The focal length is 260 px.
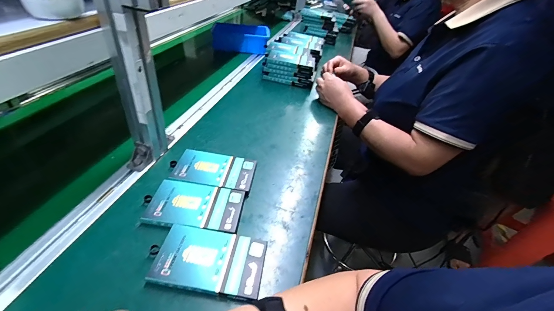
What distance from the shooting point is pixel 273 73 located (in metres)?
0.778

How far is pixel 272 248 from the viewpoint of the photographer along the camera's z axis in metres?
0.372

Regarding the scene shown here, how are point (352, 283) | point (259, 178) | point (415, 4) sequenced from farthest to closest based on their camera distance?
point (415, 4) → point (259, 178) → point (352, 283)

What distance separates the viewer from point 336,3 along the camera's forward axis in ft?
7.009

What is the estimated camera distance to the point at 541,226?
2.957ft

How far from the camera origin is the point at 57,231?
0.362 metres

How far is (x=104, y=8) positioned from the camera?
0.325 m

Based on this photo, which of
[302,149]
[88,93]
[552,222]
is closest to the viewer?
[302,149]

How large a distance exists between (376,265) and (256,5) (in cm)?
146.4

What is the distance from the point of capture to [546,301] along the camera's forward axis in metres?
0.141

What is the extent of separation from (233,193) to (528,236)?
112.9 cm

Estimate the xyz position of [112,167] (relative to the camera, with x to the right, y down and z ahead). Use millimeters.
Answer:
(-292, 22, 467)

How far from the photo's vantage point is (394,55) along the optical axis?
1.377 meters

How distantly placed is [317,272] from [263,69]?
854mm

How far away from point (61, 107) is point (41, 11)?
0.495 m

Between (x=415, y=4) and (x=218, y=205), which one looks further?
(x=415, y=4)

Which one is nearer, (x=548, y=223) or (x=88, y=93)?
(x=88, y=93)

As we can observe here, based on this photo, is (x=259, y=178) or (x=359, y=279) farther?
(x=259, y=178)

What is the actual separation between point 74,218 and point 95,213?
1.01 inches

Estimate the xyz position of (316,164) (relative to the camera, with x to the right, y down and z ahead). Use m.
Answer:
(0.078, 0.017, 0.525)

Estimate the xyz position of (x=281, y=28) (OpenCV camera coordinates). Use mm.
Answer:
(24, -659, 1362)

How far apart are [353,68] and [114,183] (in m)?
0.714

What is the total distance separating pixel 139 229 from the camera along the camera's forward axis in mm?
369
